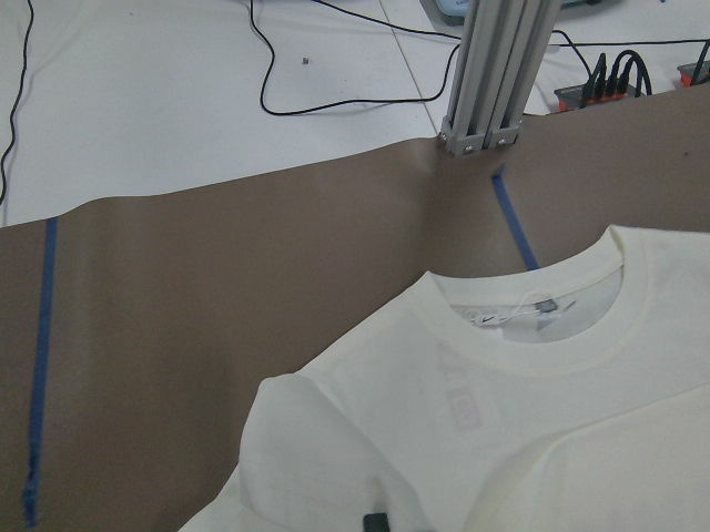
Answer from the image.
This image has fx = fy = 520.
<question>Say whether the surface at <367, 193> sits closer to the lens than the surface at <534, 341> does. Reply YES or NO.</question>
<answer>NO</answer>
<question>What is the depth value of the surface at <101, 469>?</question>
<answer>356 mm</answer>
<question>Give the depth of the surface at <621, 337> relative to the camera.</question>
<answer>405 mm</answer>
